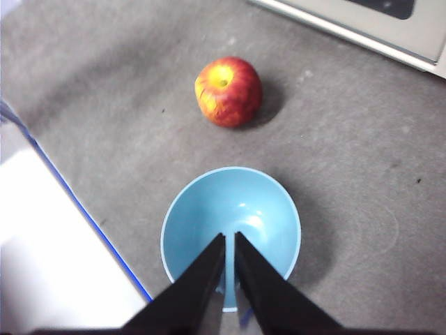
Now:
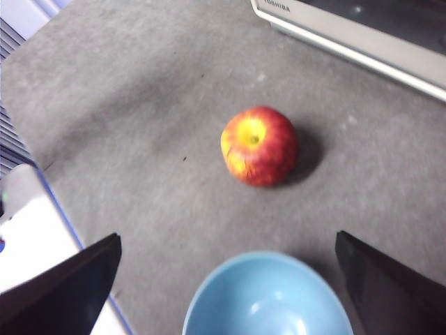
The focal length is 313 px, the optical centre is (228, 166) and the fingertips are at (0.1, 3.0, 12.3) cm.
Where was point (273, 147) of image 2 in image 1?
[239, 87]
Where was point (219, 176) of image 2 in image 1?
[194, 123]
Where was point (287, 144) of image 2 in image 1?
[251, 85]
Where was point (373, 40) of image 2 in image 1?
[329, 5]
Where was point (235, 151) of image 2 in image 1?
[207, 91]
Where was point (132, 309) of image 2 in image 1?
[116, 232]
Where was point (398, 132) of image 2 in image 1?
[346, 81]
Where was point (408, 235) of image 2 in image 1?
[350, 159]
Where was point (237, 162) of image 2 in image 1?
[208, 101]
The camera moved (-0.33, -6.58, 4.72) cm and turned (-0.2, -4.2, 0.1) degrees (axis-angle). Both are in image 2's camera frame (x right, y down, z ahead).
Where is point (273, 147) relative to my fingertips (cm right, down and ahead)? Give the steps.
In image 1: (239, 87)
Lens distortion: small
Without the rotation = (239, 87) rotated by (0.2, 4.2, -0.1) degrees = (262, 85)
Shift in y = 85 - 147 = -62 px
Pixels from centre = 85 - 166 = -81 px
Depth = (focal length * move down - pixels from centre * move ahead) / shift = (313 * (-6.58) - (-81) * 4.72) / (-62) = (-2059.54 - (-382.32)) / (-62) = -1677.22 / (-62) = 27.1 cm
Right of the camera = (x - centre x) * depth / focal length = (273 - 228) * 27.1 / 313 = 3.9 cm
Down from the camera = (y - centre y) * depth / focal length = (147 - 166) * 27.1 / 313 = -1.6 cm
Offset = (right, down, depth) - fingertips = (3.9, -1.6, 27.1) - (0.1, 3.0, 12.3) = (3.8, -4.6, 14.8) cm
If I closed now, would that point be between the fingertips? no
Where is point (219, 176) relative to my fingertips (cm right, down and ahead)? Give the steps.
In image 1: (194, 123)
Lens distortion: small
Without the rotation = (194, 123) rotated by (0.2, 4.2, -0.1) degrees = (217, 122)
Shift in y = 122 - 176 = -54 px
Pixels from centre = 122 - 166 = -44 px
Depth = (focal length * move down - pixels from centre * move ahead) / shift = (313 * (-6.58) - (-44) * 4.72) / (-54) = (-2059.54 - (-207.68)) / (-54) = -1851.86 / (-54) = 34.3 cm
Right of the camera = (x - centre x) * depth / focal length = (219 - 228) * 34.3 / 313 = -1.0 cm
Down from the camera = (y - centre y) * depth / focal length = (176 - 166) * 34.3 / 313 = 1.1 cm
Offset = (right, down, depth) - fingertips = (-1.0, 1.1, 34.3) - (0.1, 3.0, 12.3) = (-1.1, -1.9, 22.0) cm
If I closed now, would that point be between the fingertips? no
